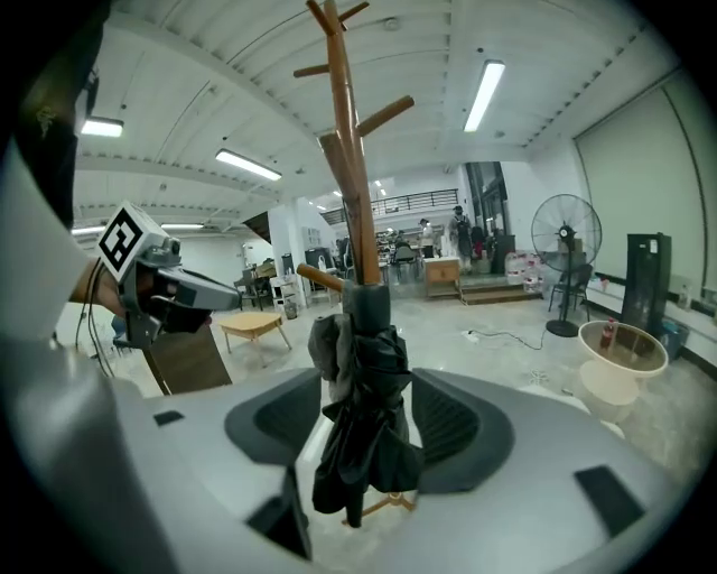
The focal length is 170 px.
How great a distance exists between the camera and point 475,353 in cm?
134.6

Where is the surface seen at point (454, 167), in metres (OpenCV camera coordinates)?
(4.213, -5.653, 6.497)

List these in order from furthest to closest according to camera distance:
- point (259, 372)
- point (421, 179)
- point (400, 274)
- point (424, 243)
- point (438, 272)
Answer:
point (421, 179) → point (424, 243) → point (400, 274) → point (438, 272) → point (259, 372)

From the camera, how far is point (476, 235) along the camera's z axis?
19.132ft

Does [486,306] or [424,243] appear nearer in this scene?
[486,306]

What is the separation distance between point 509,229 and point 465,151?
281.3cm

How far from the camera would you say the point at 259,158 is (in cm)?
213.9

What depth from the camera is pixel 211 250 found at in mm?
4498

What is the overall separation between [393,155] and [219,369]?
13.386 feet

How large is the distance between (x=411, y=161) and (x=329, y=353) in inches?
156.57

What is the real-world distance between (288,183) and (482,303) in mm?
4531

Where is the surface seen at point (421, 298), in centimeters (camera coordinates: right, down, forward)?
(113.1, 24.9, 329.0)

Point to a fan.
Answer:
[567, 252]

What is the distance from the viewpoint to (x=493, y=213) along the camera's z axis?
477.6 centimetres

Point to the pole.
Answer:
(348, 168)

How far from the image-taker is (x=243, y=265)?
5.58 metres

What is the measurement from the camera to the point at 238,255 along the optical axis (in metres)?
5.37

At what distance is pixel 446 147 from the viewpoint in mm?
2474

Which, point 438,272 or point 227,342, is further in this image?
point 438,272

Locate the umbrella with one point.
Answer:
(365, 431)

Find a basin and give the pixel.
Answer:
(622, 359)
